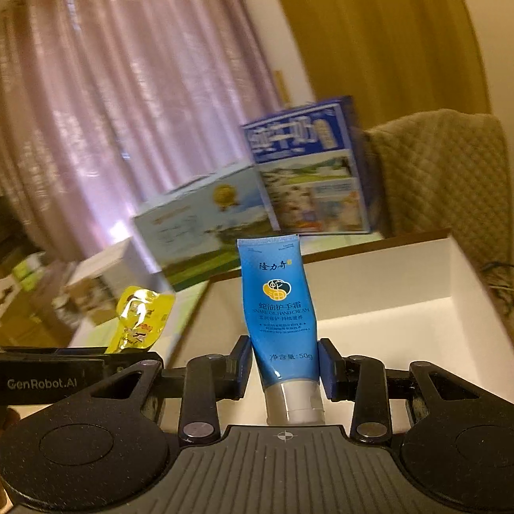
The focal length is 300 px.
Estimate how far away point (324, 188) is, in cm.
57.6
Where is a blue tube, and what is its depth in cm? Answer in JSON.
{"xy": [280, 316], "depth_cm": 14.6}
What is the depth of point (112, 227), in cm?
153.6
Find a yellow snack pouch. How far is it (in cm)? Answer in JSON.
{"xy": [143, 311], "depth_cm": 19.2}
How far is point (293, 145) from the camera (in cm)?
54.3
